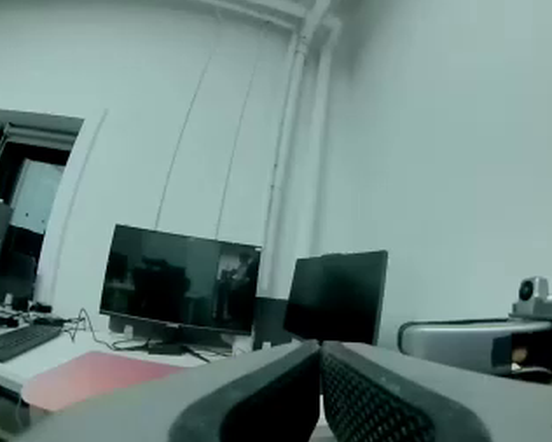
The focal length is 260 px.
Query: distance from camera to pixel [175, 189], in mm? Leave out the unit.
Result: 1321
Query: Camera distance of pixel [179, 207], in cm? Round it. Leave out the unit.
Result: 130
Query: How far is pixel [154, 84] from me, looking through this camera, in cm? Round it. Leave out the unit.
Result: 143
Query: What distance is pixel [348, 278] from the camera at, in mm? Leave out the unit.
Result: 760
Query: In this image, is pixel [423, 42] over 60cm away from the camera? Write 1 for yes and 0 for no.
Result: 1
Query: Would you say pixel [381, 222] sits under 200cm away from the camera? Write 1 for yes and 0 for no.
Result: 1
